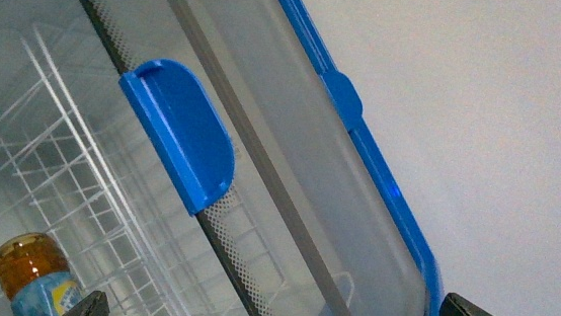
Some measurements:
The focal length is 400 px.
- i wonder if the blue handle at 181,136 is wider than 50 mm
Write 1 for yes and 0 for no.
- 0
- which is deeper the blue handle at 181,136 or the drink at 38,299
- the drink
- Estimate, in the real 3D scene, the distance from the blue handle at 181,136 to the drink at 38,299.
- approx. 25.1 cm
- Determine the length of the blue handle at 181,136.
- approx. 7.6 cm
